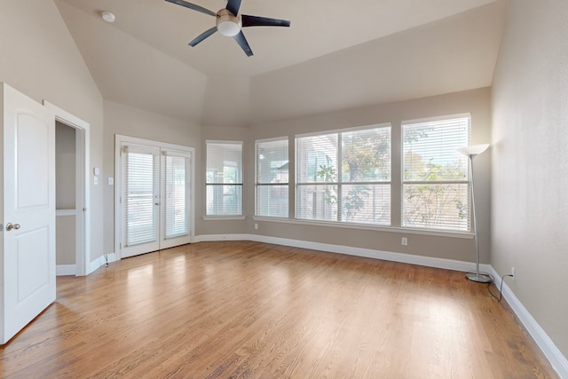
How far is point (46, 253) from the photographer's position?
2.68 metres

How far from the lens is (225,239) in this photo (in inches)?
234

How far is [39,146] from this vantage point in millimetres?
2545

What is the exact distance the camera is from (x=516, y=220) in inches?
103

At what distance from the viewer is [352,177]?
4801 millimetres

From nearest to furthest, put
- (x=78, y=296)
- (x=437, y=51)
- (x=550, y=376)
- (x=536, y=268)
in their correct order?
(x=550, y=376) → (x=536, y=268) → (x=78, y=296) → (x=437, y=51)

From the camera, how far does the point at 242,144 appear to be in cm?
604

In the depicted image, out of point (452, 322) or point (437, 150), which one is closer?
point (452, 322)

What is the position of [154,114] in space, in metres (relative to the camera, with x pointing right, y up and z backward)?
(-2.64, 1.54, -4.99)

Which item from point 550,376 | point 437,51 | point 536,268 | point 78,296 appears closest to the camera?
point 550,376

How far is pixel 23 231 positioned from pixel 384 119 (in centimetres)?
506

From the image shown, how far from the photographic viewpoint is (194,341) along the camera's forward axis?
208 cm

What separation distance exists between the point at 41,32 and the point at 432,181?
5572 mm

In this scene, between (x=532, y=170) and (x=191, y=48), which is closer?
(x=532, y=170)

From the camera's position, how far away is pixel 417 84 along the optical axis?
394 centimetres

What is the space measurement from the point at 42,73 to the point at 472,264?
244 inches

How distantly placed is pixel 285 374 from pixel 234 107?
4992mm

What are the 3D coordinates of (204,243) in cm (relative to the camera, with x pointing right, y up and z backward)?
(-183, -125, -563)

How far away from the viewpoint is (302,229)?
5371 mm

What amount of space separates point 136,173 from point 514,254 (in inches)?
230

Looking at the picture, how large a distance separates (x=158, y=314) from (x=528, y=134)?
160 inches

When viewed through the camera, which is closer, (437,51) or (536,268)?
(536,268)

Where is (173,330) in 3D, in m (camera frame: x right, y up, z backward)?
(-1.01, -1.29, -2.23)
